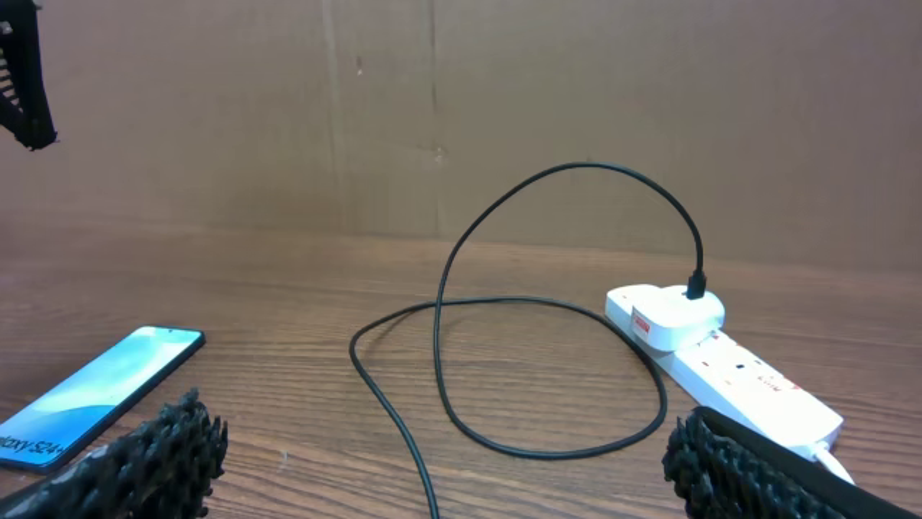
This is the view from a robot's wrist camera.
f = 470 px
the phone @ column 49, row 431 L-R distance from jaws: 296 millimeters to the left.
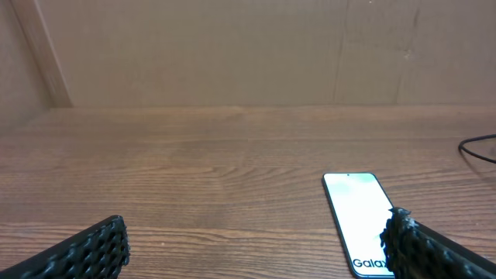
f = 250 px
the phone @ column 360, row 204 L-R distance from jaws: 142 millimeters to the right.
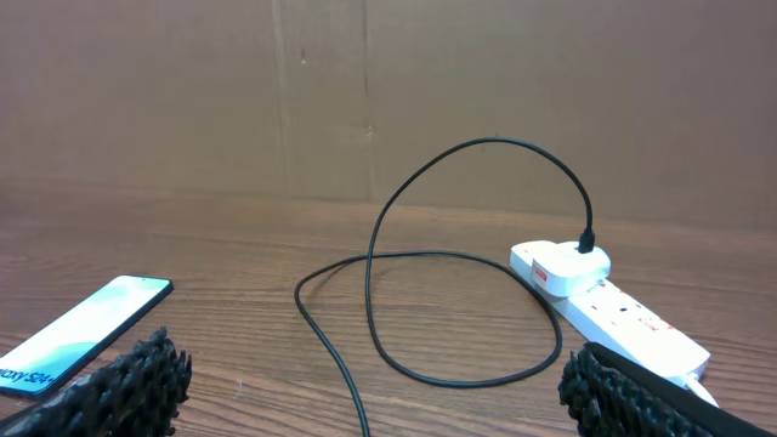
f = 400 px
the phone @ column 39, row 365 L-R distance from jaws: 298 millimeters to the left.
